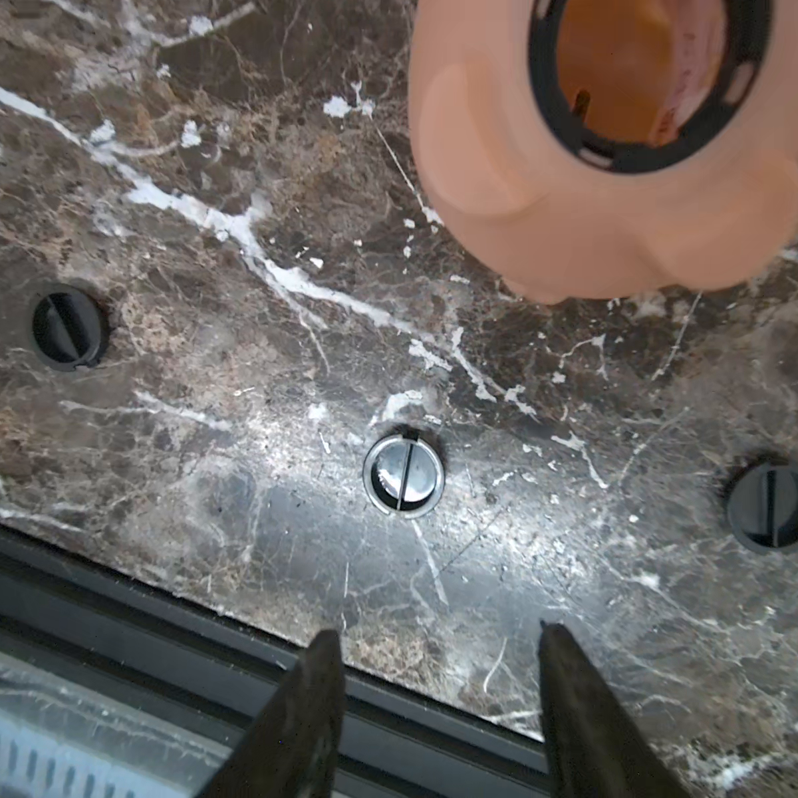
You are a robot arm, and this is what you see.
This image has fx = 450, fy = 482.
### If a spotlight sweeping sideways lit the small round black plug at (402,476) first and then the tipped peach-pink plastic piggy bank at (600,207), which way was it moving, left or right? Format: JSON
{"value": "right"}

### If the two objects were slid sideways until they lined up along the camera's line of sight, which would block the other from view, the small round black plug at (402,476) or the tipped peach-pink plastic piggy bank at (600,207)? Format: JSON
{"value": "the tipped peach-pink plastic piggy bank"}

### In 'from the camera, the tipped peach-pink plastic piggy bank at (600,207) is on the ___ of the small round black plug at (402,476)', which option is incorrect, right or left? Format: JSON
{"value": "left"}

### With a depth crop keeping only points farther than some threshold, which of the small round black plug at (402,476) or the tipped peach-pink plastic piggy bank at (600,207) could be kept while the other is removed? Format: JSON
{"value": "the small round black plug"}

